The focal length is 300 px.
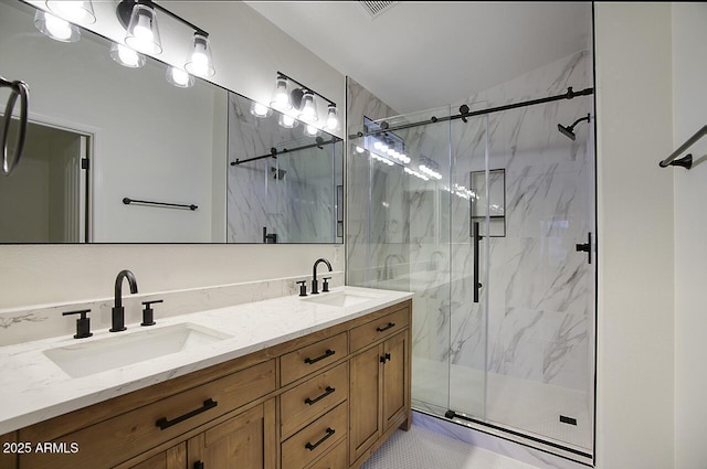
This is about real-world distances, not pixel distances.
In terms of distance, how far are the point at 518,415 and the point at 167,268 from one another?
2.33 metres

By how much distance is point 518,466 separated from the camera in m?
1.69

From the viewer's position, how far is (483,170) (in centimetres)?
258

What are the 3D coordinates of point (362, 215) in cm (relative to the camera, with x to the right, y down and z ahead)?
(8, -16, 253)

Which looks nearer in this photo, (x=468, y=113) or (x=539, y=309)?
(x=468, y=113)

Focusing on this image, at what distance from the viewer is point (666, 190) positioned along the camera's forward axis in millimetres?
825

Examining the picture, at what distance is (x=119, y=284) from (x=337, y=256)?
142cm

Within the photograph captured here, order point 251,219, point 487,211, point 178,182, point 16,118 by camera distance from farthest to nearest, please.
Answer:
point 487,211
point 251,219
point 178,182
point 16,118

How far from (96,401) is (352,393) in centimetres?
105

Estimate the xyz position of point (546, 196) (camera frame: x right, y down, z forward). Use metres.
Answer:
(1.60, -0.31, 2.52)

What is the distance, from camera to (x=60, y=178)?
1077 millimetres

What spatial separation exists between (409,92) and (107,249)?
1.25 metres

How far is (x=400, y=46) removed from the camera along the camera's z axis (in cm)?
49

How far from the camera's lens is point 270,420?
3.47ft

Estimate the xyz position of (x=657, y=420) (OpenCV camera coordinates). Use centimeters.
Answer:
(82, 50, 82)

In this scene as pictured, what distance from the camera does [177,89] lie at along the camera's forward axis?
1.39m

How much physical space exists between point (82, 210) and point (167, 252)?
0.33 meters

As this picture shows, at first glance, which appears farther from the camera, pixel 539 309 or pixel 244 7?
pixel 539 309

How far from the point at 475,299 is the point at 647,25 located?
6.61 feet

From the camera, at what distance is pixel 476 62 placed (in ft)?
1.70

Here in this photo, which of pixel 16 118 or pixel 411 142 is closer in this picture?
pixel 16 118

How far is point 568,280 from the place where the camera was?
2447 mm

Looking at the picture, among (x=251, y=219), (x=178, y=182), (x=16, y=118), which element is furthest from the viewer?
(x=251, y=219)
